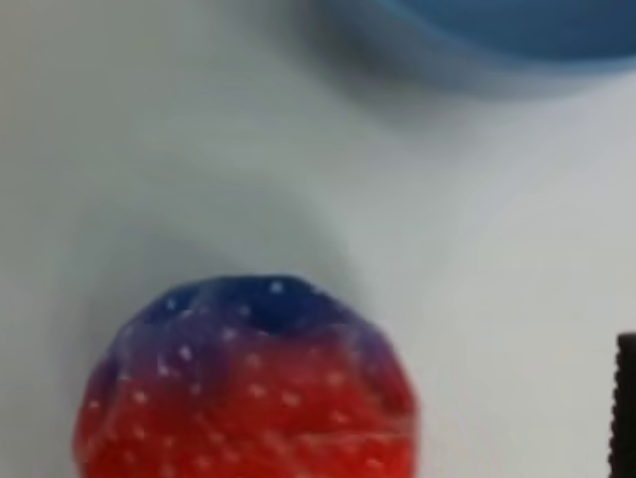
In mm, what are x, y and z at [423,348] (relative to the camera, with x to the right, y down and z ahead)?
(25, 26, 251)

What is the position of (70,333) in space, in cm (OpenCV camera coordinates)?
(-5.9, 2.3, 24.6)

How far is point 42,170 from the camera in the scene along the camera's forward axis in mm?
248

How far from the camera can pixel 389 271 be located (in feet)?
0.827

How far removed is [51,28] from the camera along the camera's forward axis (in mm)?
250

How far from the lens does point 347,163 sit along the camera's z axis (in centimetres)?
25.3

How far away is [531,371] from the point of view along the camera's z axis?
25.2 centimetres

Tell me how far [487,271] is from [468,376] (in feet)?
0.084

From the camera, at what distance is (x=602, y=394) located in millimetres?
253

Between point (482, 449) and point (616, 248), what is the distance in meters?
0.057

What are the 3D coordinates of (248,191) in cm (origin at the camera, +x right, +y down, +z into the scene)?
(-1.7, -1.2, 25.1)

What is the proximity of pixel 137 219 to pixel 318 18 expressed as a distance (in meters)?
0.066

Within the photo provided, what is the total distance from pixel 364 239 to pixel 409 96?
0.037m

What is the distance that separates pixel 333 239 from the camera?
252 mm

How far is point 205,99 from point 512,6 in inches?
2.99

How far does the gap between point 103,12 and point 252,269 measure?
7.2 centimetres

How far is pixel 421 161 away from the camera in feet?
0.833

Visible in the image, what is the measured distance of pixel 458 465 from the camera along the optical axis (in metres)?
0.250
